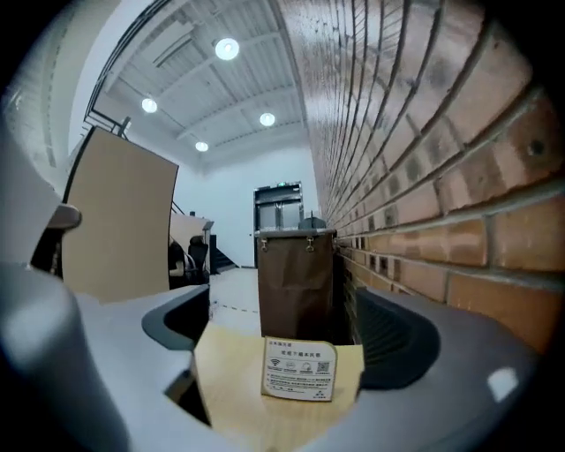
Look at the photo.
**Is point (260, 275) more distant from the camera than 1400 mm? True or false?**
False

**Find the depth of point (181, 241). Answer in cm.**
Around 273.1 cm

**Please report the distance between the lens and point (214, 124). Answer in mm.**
Around 4128 mm

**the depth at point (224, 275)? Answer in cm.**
Around 350.6 cm

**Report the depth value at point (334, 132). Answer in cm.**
Around 65.4 cm

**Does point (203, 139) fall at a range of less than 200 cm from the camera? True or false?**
False

